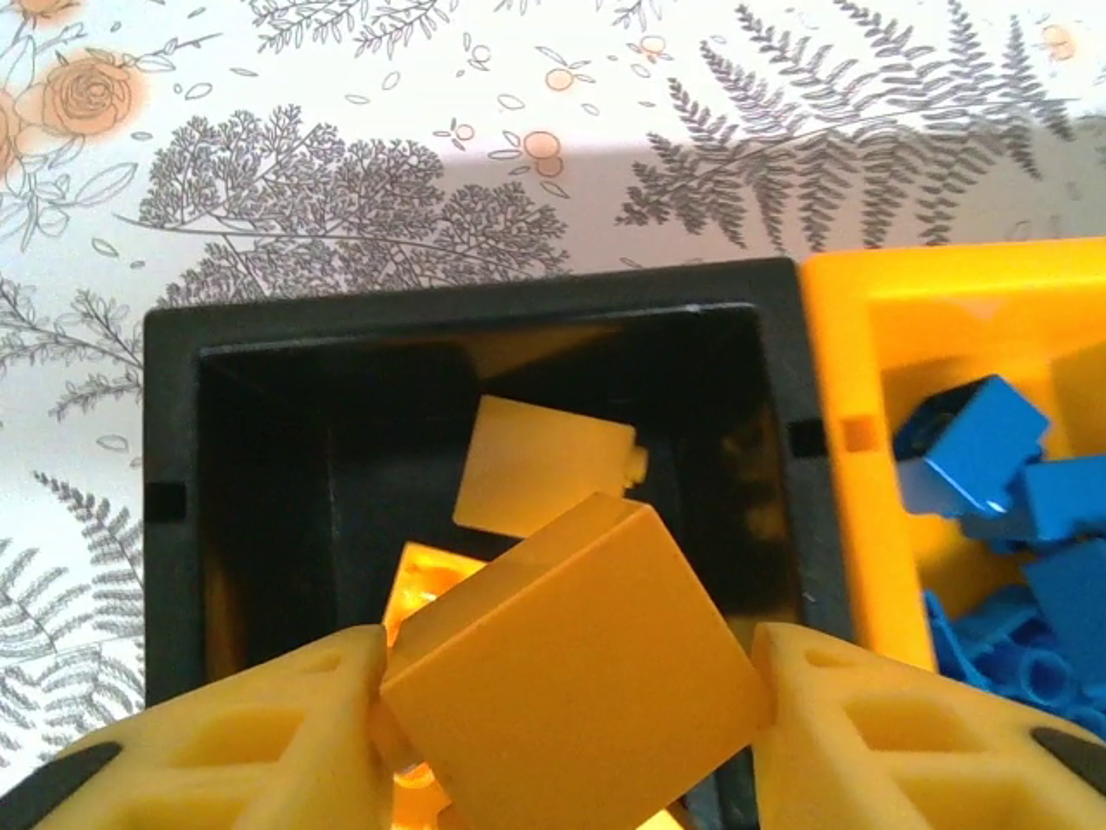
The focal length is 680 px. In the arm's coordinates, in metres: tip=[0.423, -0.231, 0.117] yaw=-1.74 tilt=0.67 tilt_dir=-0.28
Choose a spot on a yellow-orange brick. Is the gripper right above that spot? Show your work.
Yellow-orange brick: at (571, 664)
Spot straight below the gripper: (571, 662)
Error right in the picture: about -0.001 m
Error up in the picture: about 0.002 m
Picture right, in the arm's axes = (cos(yaw), sin(yaw)) = (cos(-1.74), sin(-1.74)) = (-0.168, -0.986)
Picture up, in the arm's axes = (-sin(yaw), cos(yaw)) = (0.986, -0.168)
Move = error right * picture right + error up * picture up = -0.001 * (-0.168, -0.986) + 0.002 * (0.986, -0.168) = (0.002, 0.001) m
Goal = tip + move = (0.423, -0.231) + (0.002, 0.001) = (0.425, -0.230) m
Distance to move = sqrt(0.002^2 + 0.001^2) = 0.002 m
Lined up (within 0.02 m)? 0.002 < 0.02, so yes
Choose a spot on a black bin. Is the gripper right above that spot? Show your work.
Black bin: at (175, 417)
Spot straight below the gripper: (571, 662)
Error right in the picture: about -0.067 m
Error up in the picture: about 0.039 m
Picture right, in the arm's axes = (cos(yaw), sin(yaw)) = (cos(-1.74), sin(-1.74)) = (-0.168, -0.986)
Picture up, in the arm's axes = (-sin(yaw), cos(yaw)) = (0.986, -0.168)
Move = error right * picture right + error up * picture up = -0.067 * (-0.168, -0.986) + 0.039 * (0.986, -0.168) = (0.050, 0.060) m
Goal = tip + move = (0.423, -0.231) + (0.050, 0.060) = (0.473, -0.171) m
Distance to move = sqrt(0.050^2 + 0.060^2) = 0.078 m
Lined up (within 0.02 m)? 0.078 >= 0.02, so no
